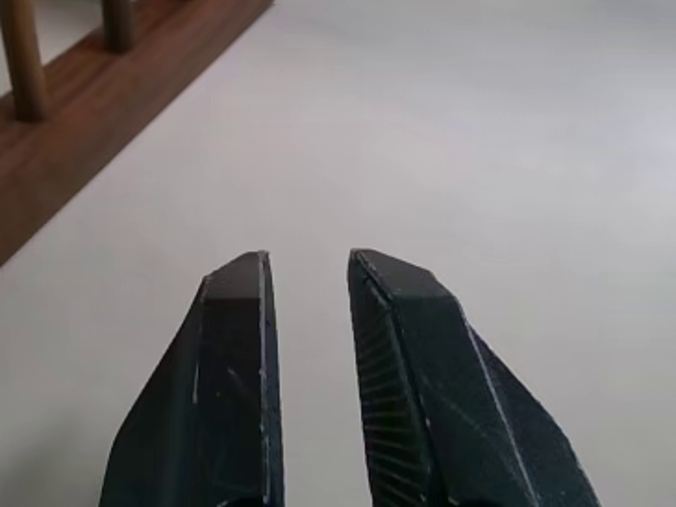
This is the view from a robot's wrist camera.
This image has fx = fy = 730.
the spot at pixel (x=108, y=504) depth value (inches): 2.4
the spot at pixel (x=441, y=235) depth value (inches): 7.2
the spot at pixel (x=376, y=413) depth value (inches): 3.1
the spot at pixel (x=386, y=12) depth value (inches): 10.3
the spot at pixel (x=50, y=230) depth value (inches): 6.6
